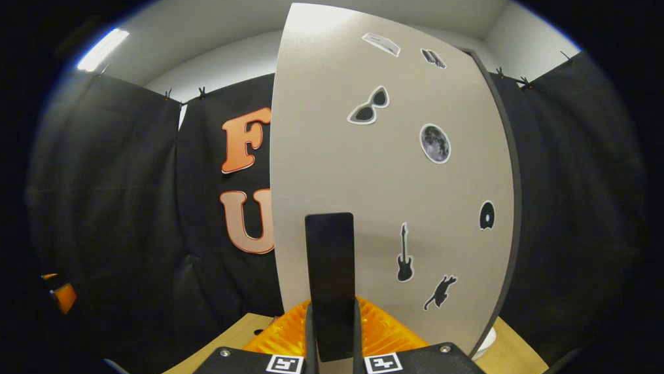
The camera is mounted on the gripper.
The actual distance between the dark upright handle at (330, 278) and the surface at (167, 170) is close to 44.4 inches.
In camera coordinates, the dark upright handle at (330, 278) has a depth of 5.9 inches.
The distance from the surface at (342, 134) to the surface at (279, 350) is 7.5 inches.
